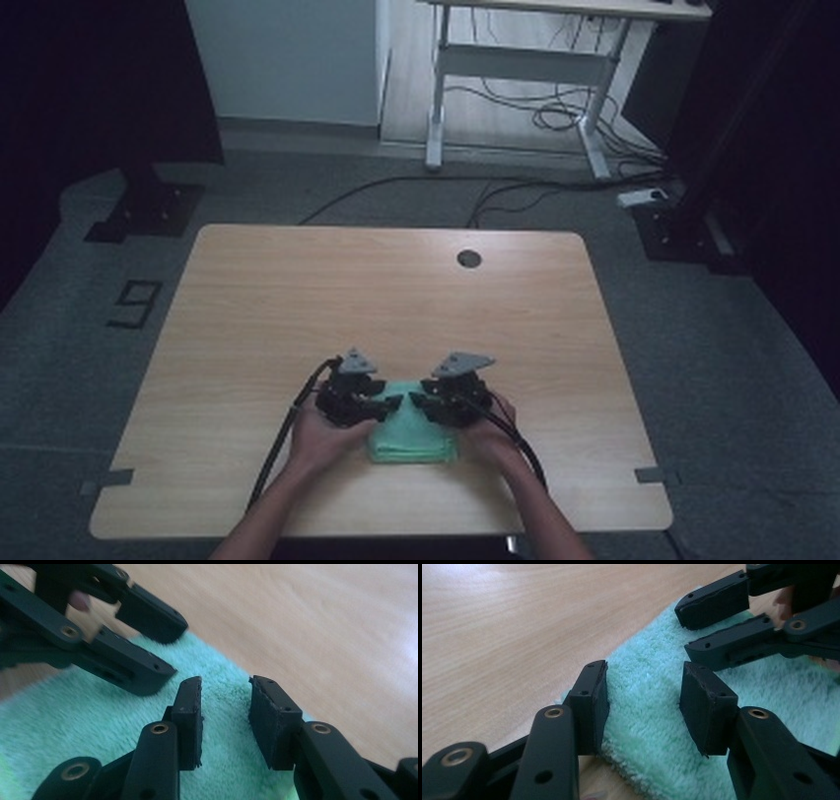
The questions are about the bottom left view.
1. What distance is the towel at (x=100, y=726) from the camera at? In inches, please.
around 4.0 inches
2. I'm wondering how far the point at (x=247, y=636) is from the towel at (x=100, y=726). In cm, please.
around 10.9 centimeters
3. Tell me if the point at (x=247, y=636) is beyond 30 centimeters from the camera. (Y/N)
N
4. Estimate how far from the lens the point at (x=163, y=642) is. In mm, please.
around 146 millimeters
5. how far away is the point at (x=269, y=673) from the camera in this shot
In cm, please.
around 13.5 centimeters
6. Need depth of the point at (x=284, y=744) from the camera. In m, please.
around 0.074 meters
